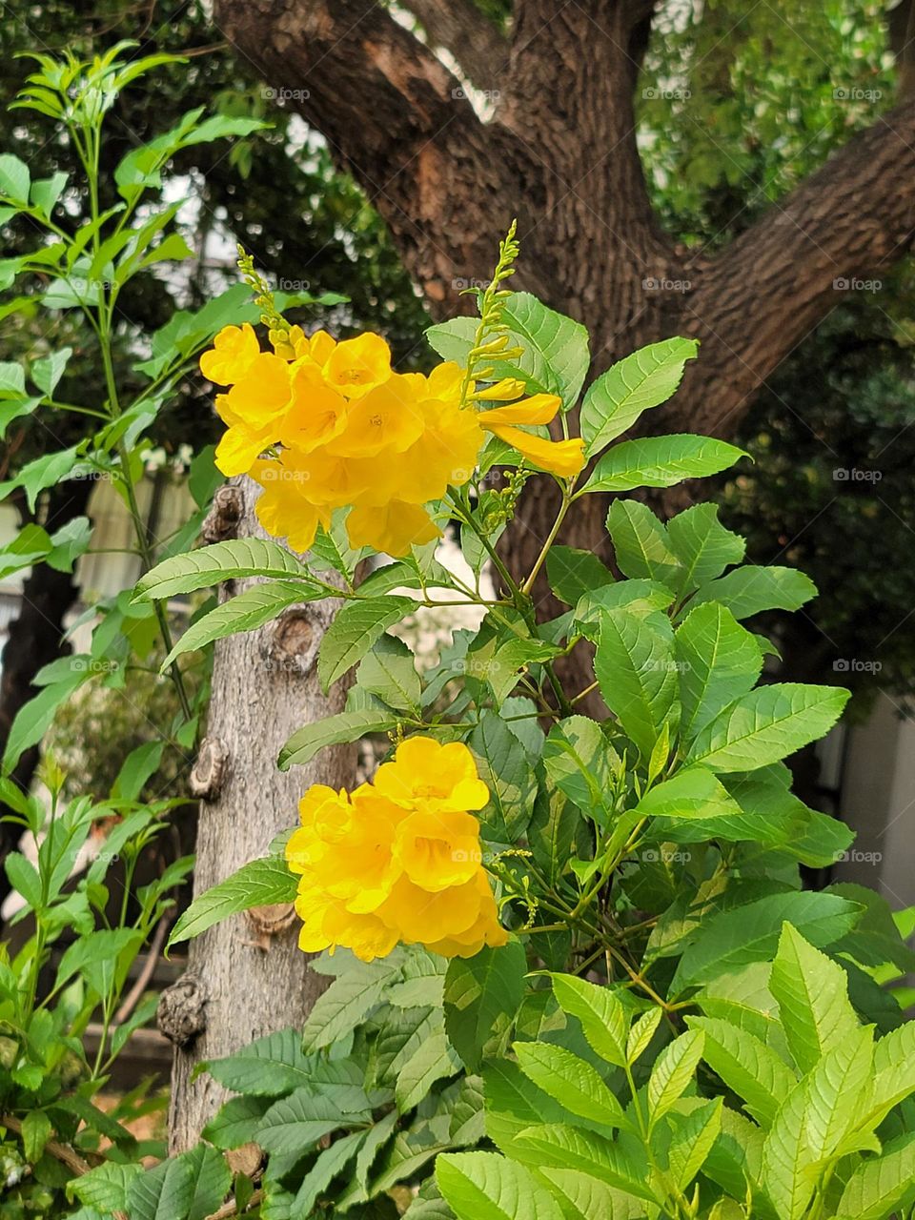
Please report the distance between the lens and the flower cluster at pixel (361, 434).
70.2 cm

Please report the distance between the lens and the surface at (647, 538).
90.7 cm

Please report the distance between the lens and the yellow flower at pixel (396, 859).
69.3 cm

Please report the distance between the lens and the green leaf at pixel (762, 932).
76.2 cm

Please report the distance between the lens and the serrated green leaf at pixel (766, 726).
75.1 cm

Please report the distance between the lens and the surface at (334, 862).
71.3 cm

